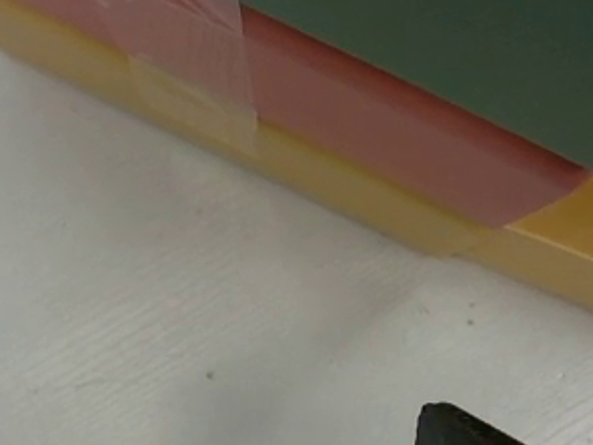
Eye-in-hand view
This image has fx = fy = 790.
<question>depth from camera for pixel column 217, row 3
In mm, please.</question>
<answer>about 165 mm</answer>
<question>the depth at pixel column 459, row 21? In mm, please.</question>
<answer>about 129 mm</answer>
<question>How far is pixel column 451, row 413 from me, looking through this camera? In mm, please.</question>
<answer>about 134 mm</answer>
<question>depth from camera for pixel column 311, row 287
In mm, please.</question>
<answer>about 304 mm</answer>
